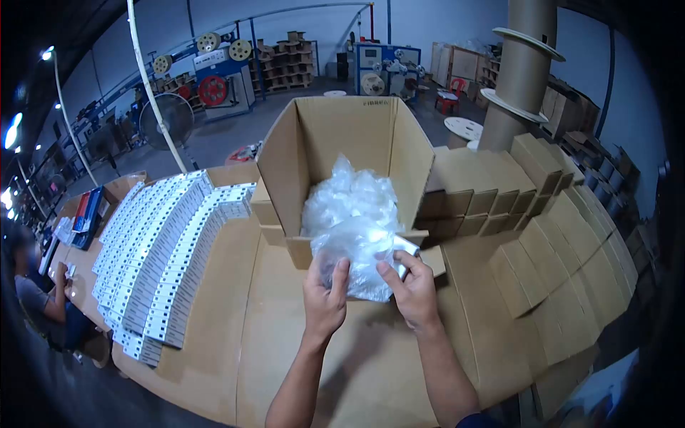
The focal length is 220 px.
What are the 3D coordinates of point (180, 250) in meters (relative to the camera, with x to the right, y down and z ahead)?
(-0.500, 0.114, 0.565)

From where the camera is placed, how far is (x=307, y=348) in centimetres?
27.2

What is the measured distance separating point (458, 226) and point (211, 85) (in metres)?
5.16

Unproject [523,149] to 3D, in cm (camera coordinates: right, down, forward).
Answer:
(66.9, -23.3, 55.1)

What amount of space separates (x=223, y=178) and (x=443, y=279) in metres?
0.84

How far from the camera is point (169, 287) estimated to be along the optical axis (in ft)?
1.56

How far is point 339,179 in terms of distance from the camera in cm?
62.1

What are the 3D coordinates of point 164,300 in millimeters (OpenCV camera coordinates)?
(-490, 245, 442)

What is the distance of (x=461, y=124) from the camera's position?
1.22m

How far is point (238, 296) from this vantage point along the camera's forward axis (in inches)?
22.18

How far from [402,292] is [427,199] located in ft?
1.09

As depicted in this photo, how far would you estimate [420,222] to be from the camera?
60.5 cm

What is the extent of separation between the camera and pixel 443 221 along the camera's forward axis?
60.9cm

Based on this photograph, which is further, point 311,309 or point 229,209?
point 229,209

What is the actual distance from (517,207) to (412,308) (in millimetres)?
604

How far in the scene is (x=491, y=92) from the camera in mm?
725

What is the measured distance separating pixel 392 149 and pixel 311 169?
10.65 inches

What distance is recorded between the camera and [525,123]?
638mm

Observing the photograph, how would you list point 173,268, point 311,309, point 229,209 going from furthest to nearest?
point 229,209, point 173,268, point 311,309

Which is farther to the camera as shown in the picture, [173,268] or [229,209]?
[229,209]

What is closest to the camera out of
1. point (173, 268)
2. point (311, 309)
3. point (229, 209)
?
point (311, 309)

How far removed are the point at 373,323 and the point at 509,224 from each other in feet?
1.96
